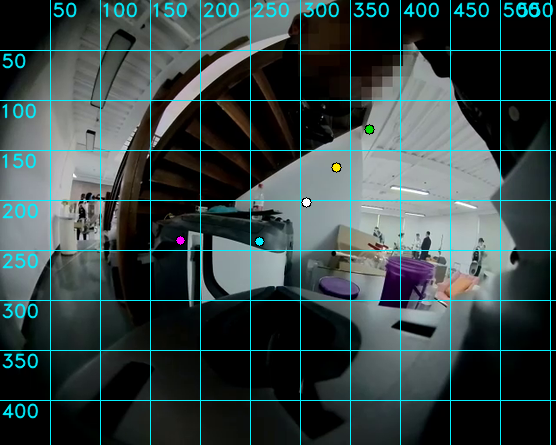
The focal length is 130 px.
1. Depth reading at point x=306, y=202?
about 160.5 cm
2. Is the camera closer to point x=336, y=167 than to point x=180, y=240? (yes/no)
no
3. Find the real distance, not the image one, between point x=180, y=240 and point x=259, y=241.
about 31.7 cm
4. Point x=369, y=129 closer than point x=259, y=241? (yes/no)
no
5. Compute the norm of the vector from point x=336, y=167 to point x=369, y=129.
about 67.0 cm
